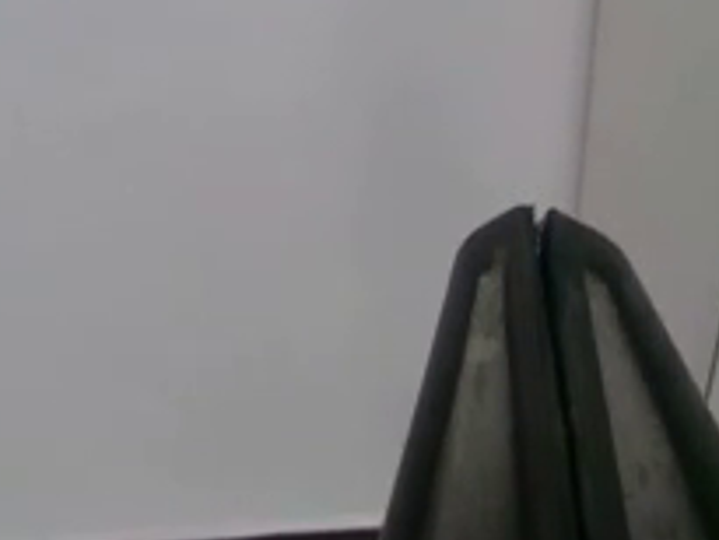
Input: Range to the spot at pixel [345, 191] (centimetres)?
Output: Roughly 85.8 cm from the viewpoint.
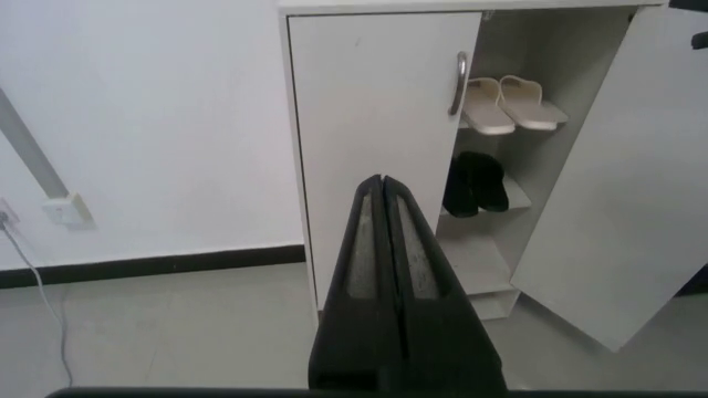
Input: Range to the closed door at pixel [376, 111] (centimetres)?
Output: Roughly 53.9 cm from the viewpoint.
